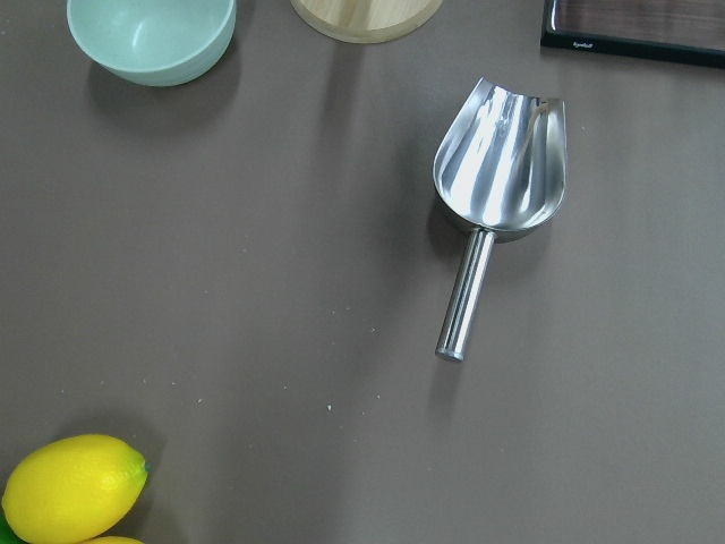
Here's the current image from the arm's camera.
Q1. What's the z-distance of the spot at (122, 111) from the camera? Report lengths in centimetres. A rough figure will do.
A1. 45 cm

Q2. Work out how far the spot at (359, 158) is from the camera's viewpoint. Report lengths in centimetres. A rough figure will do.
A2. 43 cm

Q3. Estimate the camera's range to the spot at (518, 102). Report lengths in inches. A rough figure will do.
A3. 17 in

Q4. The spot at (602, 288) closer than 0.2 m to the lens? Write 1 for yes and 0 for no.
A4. 0

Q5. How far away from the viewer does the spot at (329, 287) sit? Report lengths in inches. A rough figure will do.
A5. 16 in

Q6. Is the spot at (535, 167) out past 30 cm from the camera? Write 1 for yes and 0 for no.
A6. 1

